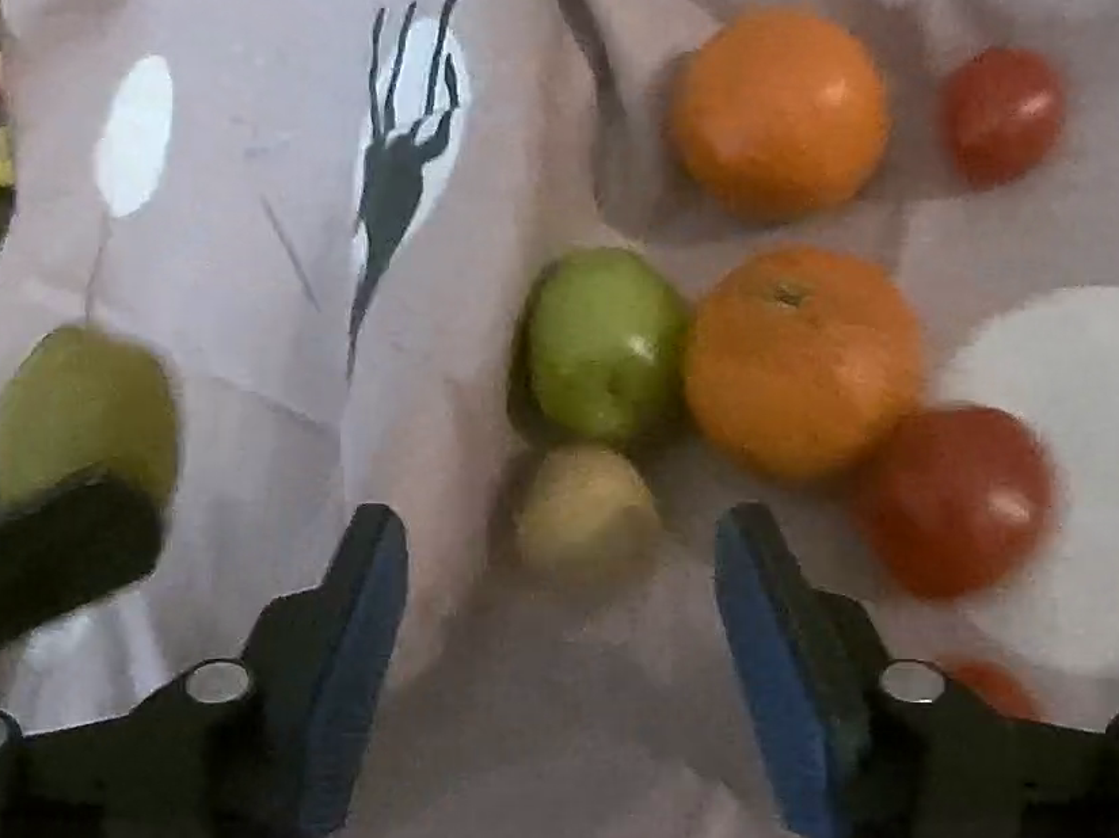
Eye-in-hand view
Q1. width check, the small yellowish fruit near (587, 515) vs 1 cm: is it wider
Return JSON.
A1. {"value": true}

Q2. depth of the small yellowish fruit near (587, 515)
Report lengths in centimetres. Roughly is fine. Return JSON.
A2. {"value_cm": 14}

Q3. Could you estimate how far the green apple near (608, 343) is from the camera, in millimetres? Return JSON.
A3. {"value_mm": 148}

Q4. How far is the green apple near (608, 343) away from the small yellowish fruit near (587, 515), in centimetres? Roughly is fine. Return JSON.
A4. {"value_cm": 3}

